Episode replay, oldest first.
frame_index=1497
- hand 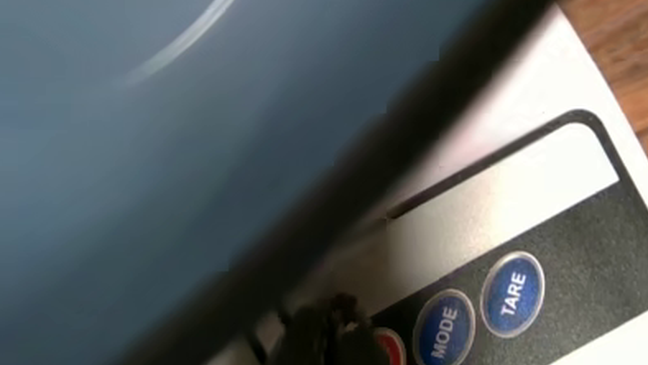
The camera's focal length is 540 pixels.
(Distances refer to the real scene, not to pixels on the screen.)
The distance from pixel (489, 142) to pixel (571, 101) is 0.7 inches.
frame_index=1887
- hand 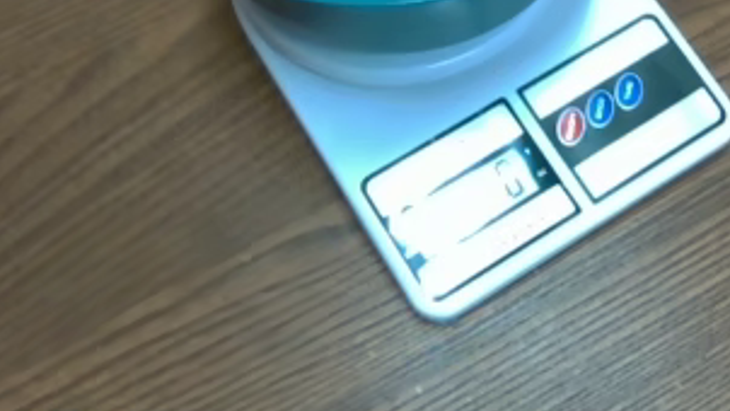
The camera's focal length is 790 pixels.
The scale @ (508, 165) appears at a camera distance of 11.9 inches.
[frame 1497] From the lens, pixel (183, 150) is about 4.2 inches away.
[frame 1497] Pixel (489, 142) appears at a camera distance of 3.8 inches.
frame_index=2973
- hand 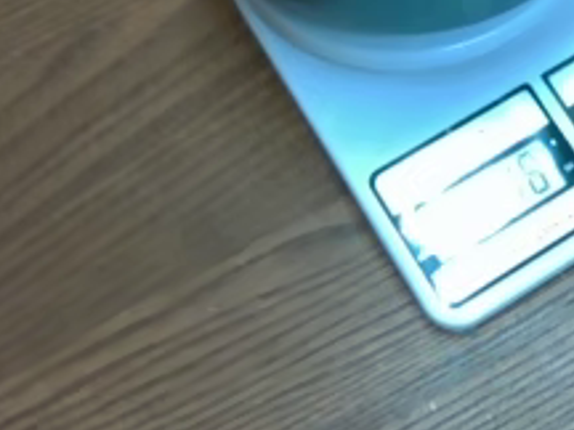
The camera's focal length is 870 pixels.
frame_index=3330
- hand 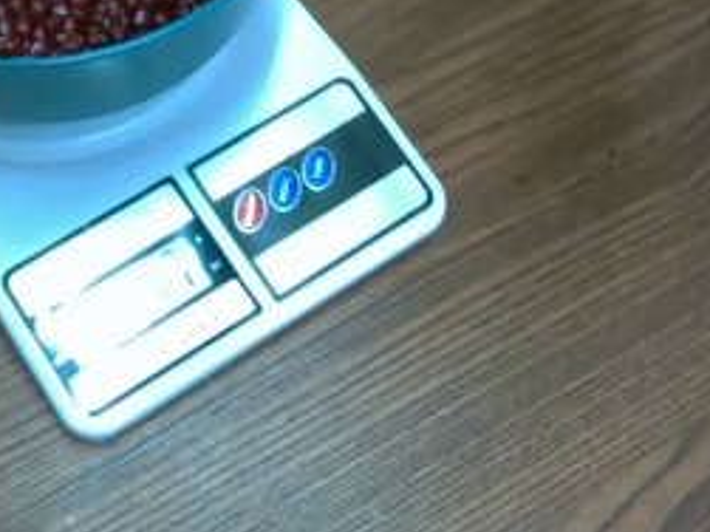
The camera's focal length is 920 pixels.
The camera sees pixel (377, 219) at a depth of 12.7 inches.
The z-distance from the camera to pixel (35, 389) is 11.5 inches.
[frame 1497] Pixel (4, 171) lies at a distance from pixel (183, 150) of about 1.5 inches.
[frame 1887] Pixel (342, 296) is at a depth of 12.5 inches.
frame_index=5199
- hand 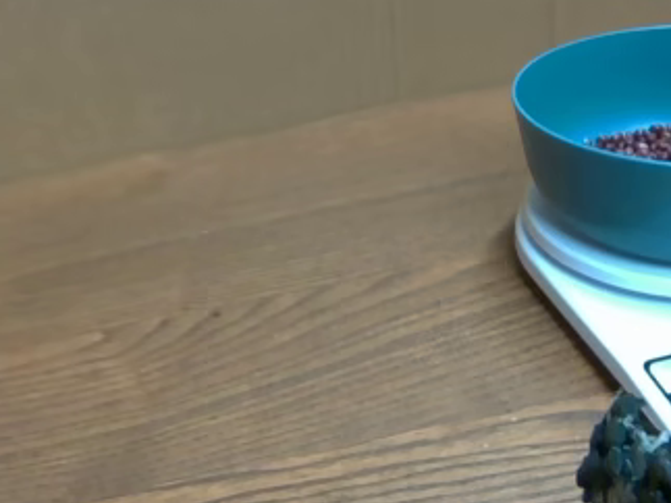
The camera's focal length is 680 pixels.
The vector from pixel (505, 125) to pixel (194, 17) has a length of 10.8 inches.
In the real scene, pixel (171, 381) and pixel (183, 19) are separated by 13.0 inches, point to point.
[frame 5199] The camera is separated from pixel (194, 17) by 21.7 inches.
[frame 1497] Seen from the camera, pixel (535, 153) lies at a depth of 3.8 inches.
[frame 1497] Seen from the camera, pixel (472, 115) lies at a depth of 3.8 inches.
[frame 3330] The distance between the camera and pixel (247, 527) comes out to 11.4 inches.
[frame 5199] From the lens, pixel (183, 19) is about 21.6 inches away.
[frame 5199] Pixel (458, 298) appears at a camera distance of 15.0 inches.
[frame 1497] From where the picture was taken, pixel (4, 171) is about 4.3 inches away.
